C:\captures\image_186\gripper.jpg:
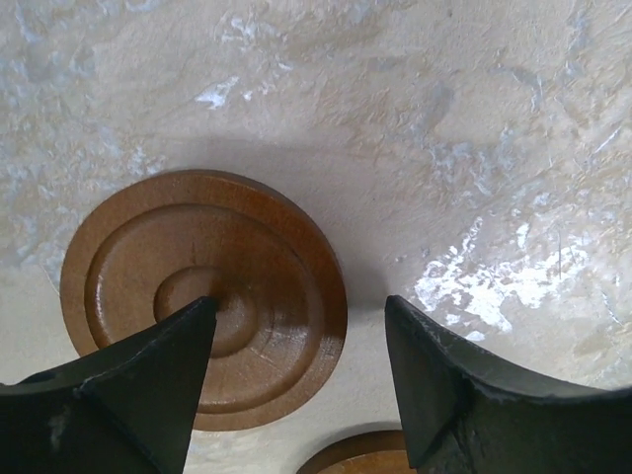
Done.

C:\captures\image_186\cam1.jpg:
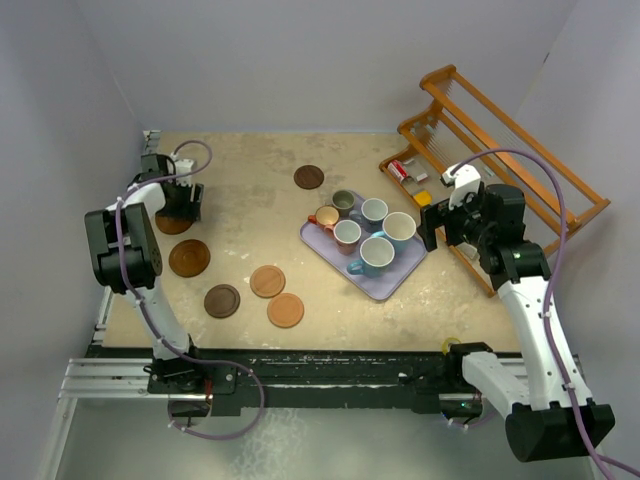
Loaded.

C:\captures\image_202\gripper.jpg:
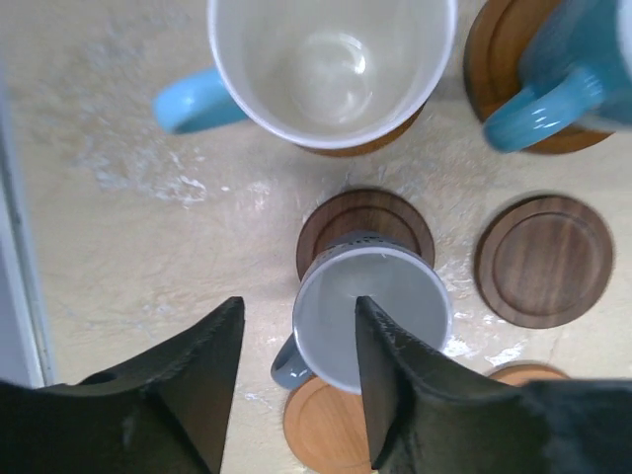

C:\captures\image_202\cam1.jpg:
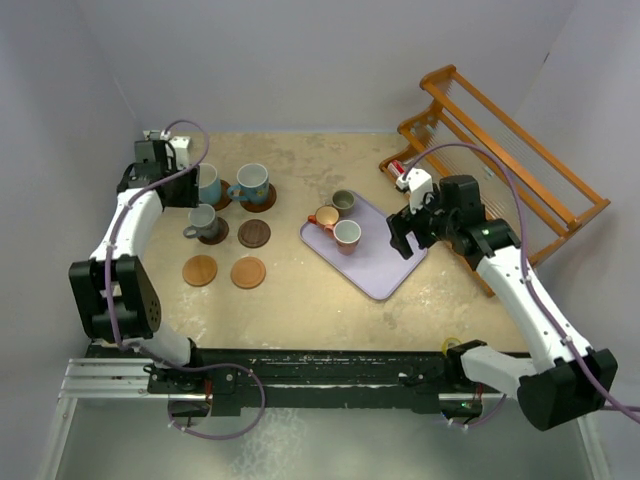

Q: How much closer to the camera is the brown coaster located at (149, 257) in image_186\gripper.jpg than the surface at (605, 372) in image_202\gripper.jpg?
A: 5.0 inches.
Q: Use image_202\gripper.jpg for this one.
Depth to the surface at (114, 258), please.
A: 10.3 inches.
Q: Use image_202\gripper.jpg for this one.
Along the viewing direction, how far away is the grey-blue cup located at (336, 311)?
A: 8.8 inches.
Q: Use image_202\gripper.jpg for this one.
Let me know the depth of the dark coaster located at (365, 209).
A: 9.6 inches.
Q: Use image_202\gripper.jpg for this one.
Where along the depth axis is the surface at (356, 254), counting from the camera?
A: 6.3 inches.
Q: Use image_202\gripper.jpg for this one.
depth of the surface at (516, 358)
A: 10.6 inches.
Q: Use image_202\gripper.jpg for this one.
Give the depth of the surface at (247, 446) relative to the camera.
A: 11.3 inches.
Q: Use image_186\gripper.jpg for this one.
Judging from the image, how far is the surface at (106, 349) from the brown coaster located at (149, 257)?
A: 2.2 inches.
